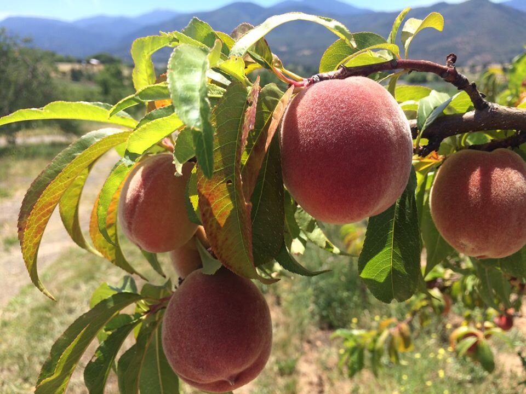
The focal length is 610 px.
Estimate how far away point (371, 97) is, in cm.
31.2
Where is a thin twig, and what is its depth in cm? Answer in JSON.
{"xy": [412, 67], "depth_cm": 35.7}
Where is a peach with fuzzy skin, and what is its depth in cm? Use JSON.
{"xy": [345, 150], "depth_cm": 29.6}
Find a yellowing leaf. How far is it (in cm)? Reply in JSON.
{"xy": [228, 187], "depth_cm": 28.8}
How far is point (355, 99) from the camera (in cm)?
30.9
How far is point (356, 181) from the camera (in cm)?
29.7
